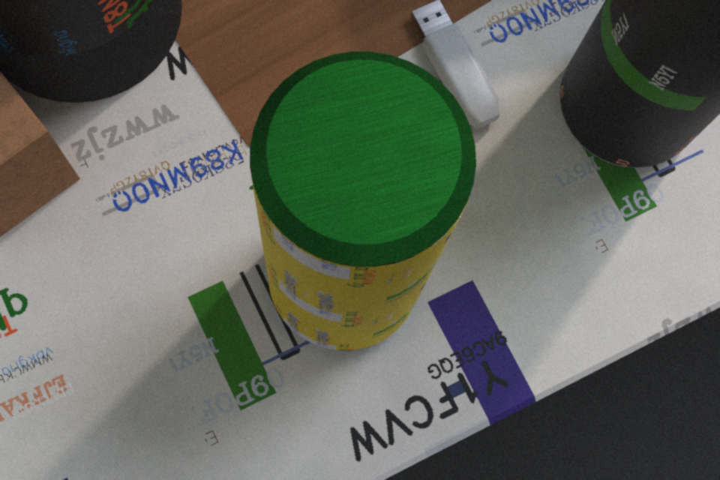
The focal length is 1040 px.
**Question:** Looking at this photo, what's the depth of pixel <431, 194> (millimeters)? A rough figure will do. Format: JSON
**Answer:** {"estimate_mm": 237}

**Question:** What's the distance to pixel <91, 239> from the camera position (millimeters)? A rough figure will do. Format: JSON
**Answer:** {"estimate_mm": 367}

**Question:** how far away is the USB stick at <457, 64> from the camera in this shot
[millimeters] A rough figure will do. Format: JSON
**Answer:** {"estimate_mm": 380}

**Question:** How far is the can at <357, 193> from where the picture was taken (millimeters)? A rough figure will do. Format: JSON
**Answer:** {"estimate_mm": 236}

